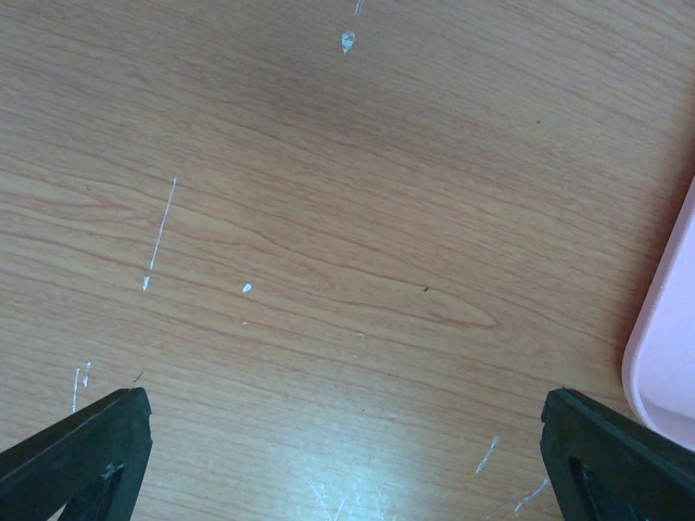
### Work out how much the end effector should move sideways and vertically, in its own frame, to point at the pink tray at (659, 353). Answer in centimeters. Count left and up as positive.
-14.1, -4.5

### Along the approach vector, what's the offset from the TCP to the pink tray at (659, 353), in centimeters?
8.4

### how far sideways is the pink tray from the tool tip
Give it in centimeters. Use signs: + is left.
-14.1

